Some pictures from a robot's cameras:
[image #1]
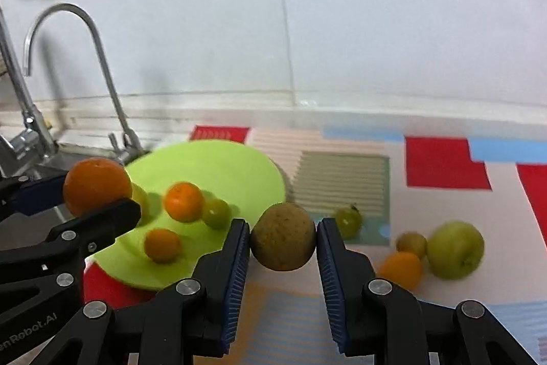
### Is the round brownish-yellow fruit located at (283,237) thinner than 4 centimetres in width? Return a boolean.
True

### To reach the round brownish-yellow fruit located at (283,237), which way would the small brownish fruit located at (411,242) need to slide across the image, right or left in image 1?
Left.

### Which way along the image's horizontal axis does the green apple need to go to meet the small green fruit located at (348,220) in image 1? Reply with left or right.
Left.

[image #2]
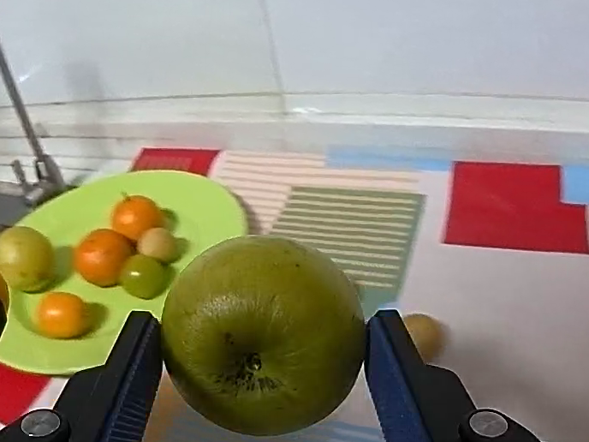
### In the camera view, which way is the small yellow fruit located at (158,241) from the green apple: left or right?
Left.

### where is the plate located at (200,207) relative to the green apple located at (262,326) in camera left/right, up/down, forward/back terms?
Left 4.7 centimetres, up 0.9 centimetres, forward 29.9 centimetres.

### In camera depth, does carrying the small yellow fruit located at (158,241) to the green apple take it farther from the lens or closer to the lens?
Closer.

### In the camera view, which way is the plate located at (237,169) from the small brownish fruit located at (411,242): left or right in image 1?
Left.

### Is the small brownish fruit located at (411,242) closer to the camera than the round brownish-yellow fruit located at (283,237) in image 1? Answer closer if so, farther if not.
Farther.

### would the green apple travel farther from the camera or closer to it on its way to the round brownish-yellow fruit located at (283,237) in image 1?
Closer.

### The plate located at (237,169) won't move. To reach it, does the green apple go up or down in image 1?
Up.

